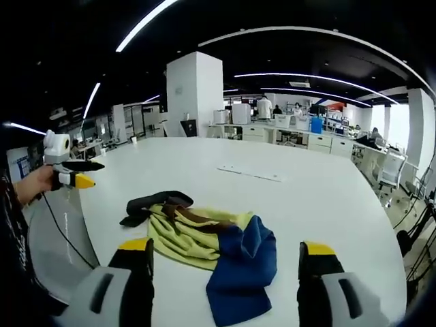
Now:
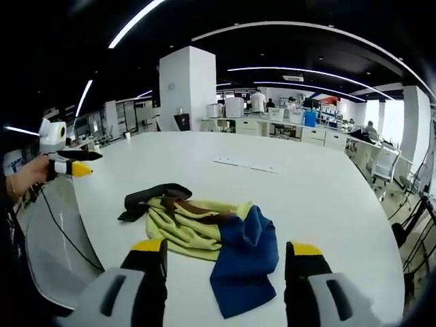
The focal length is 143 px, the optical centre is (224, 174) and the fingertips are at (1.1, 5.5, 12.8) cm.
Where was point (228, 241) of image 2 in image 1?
[226, 251]
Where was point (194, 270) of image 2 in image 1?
[191, 279]
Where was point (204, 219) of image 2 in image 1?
[203, 227]
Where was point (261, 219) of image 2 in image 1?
[262, 229]
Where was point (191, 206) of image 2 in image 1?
[191, 214]
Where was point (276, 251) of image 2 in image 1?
[275, 263]
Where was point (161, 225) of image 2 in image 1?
[162, 232]
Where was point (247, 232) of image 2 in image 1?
[246, 243]
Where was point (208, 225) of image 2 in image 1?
[207, 234]
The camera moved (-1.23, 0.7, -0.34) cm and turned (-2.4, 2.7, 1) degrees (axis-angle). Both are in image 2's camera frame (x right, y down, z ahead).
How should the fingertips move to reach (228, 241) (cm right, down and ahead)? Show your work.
Match in image 1: (226, 251)
Lens distortion: small
Corrected for the turn = (226, 251) rotated by (2.4, -2.7, -1) degrees = (221, 243)
Parallax in x = 221 − 228 = -7 px, too small to triangulate
Depth ≈ 24.5 cm
Right of the camera ≈ 0.7 cm
Down from the camera ≈ 12.4 cm
Offset = (right, down, depth) − fingertips = (0.7, 12.4, 24.5) − (1.1, 5.5, 12.8) = (-0.4, 6.9, 11.7) cm
Between the fingers? no
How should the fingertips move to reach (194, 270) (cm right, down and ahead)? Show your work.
Match in image 1: (191, 279)
Lens distortion: too large to triangulate
Depth ≈ 20.3 cm
Right of the camera ≈ -5.2 cm
Down from the camera ≈ 16.6 cm
Offset = (right, down, depth) − fingertips = (-5.2, 16.6, 20.3) − (1.1, 5.5, 12.8) = (-6.3, 11.1, 7.5) cm
Between the fingers? no
